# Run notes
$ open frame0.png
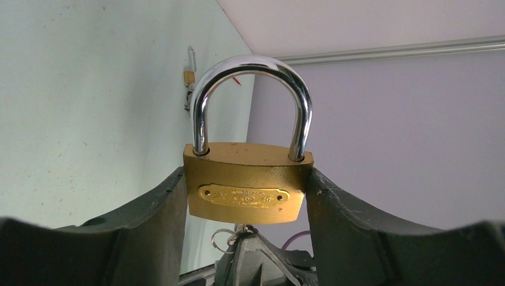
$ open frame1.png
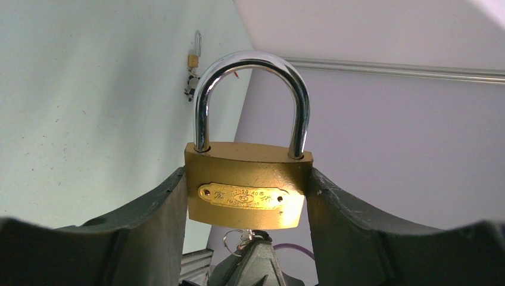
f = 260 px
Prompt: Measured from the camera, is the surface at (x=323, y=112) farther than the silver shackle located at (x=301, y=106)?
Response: yes

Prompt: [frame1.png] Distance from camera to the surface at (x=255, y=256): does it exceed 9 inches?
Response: no

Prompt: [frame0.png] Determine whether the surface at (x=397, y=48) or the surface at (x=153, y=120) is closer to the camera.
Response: Going with the surface at (x=153, y=120).

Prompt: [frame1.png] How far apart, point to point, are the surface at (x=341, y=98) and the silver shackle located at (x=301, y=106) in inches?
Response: Roughly 33.3 inches in a straight line.

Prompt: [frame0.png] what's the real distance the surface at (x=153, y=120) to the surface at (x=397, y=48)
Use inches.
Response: Around 31.0 inches.

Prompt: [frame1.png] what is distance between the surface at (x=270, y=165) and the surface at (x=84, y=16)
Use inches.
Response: Approximately 14.2 inches.

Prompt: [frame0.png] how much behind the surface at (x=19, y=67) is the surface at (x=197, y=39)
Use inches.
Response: 12.6 inches behind.

